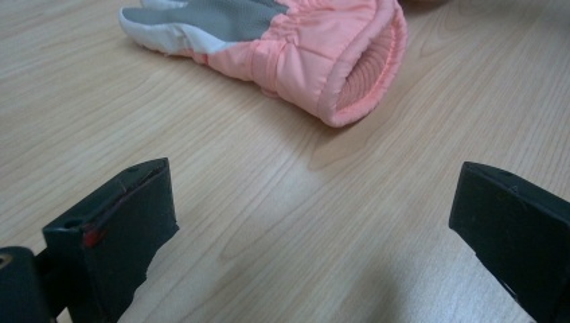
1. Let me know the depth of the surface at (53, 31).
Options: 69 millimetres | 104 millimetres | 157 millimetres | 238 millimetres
238 millimetres
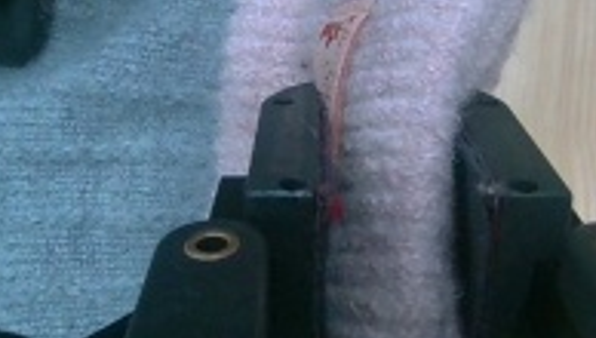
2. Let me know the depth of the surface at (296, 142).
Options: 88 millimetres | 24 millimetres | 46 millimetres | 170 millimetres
88 millimetres
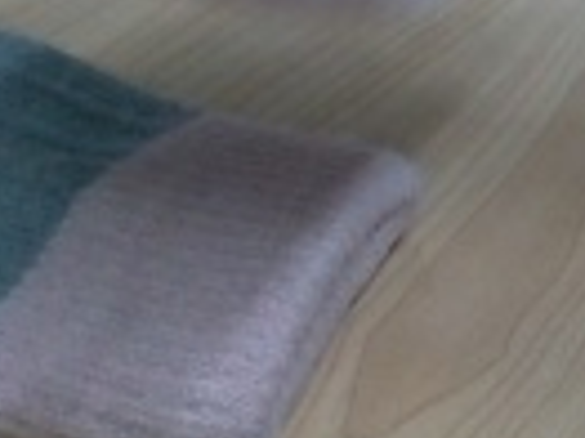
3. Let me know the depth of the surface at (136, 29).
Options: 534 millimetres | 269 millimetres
269 millimetres
